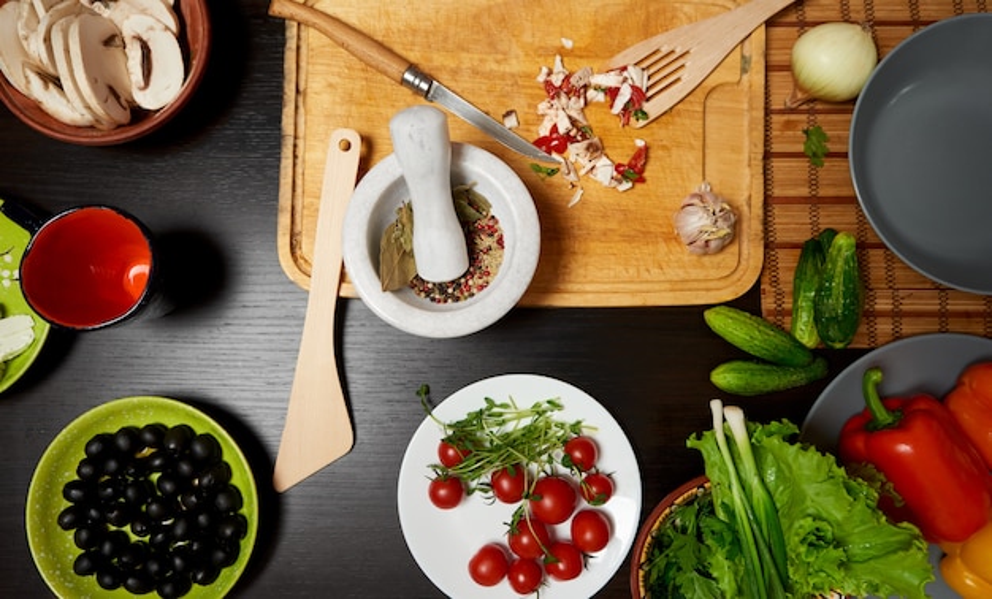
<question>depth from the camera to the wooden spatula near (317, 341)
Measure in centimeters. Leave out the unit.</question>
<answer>85.9</answer>
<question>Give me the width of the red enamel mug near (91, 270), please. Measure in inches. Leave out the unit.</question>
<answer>3.8</answer>
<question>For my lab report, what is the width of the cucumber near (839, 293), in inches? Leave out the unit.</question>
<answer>1.5</answer>
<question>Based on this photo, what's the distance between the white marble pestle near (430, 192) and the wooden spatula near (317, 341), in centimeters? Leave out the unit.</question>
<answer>18.1</answer>
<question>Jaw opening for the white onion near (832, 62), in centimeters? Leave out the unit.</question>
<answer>6.5</answer>
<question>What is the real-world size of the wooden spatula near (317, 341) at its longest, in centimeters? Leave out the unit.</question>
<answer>28.8</answer>
